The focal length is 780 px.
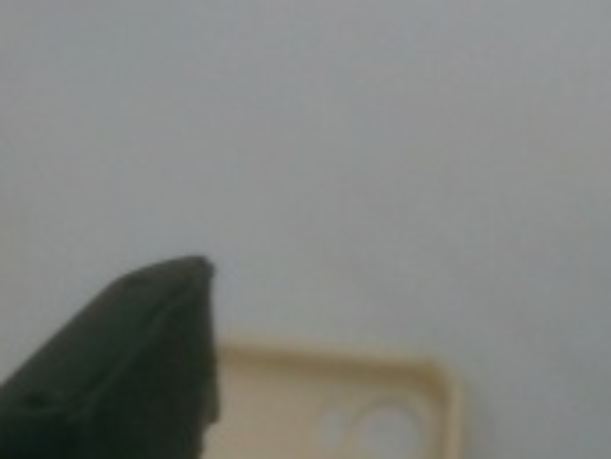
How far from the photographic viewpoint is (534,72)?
10.94 inches

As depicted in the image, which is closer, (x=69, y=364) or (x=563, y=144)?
(x=69, y=364)

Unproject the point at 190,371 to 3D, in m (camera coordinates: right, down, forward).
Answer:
(-0.013, 0.016, 0.090)

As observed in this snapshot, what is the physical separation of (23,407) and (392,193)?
19.1 cm

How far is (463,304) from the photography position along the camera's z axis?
22.2cm

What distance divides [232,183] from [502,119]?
0.095 meters

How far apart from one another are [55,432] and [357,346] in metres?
0.155

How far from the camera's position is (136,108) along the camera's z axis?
0.940 ft

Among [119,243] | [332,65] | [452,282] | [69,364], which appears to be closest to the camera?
[69,364]

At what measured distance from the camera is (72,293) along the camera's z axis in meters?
0.240

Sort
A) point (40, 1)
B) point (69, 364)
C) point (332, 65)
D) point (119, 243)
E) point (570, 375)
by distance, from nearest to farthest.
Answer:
point (69, 364) < point (570, 375) < point (119, 243) < point (332, 65) < point (40, 1)

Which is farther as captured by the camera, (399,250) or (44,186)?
(44,186)

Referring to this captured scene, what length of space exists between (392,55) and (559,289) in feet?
0.385

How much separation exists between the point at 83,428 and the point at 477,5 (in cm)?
27.6

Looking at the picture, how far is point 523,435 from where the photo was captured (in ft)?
0.637

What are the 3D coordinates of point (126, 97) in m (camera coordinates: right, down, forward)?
(-0.063, -0.047, 0.290)

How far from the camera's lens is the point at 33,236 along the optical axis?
0.256 meters

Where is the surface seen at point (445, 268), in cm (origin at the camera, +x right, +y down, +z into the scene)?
(4.3, 1.2, 23.0)

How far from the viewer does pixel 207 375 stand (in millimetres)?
96

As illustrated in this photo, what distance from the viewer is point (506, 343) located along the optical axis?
21.2cm

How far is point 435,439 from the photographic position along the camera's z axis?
0.195 m

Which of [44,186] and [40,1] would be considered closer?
[44,186]

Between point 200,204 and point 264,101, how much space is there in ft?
0.164
